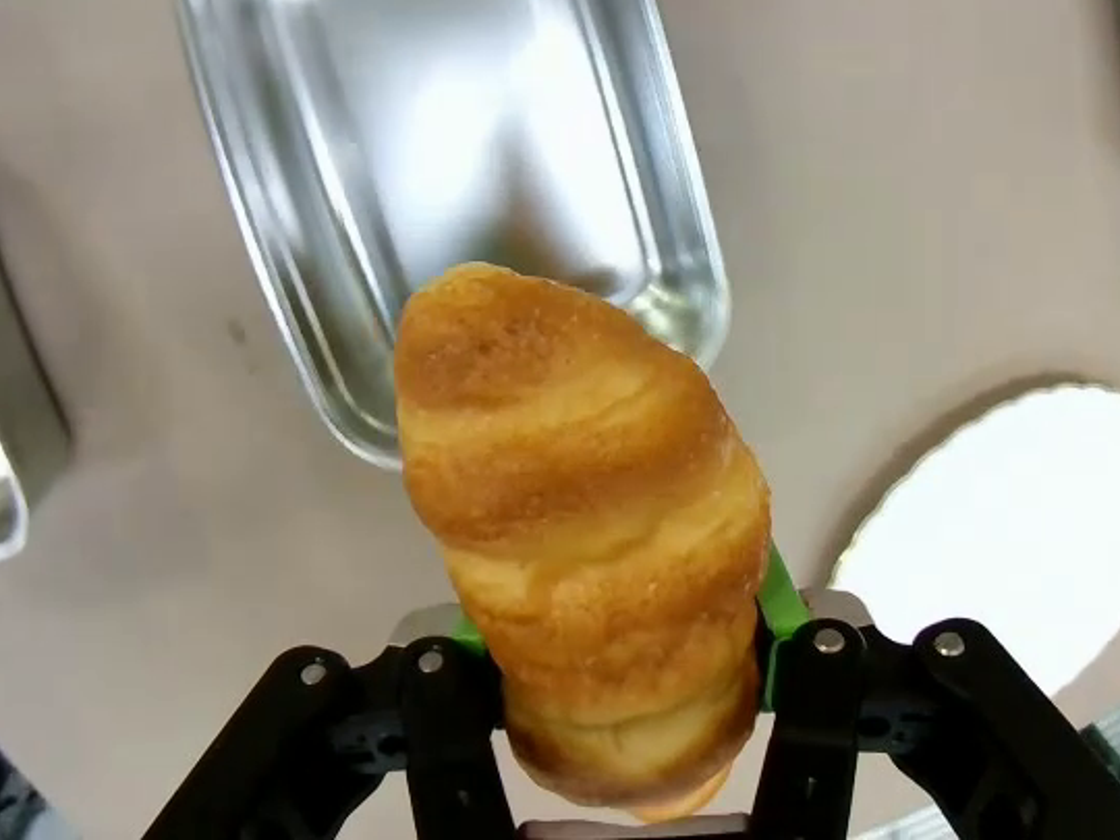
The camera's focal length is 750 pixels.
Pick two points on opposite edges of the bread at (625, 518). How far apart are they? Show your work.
True span ≈ 4.8 cm
Endpoints: (456, 588), (755, 465)
Span in the image = sqrt((755 - 456)^2 + (588 - 465)^2) = 323 px
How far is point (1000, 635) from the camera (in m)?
0.336
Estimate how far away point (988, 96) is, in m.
0.255
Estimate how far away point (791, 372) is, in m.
0.286
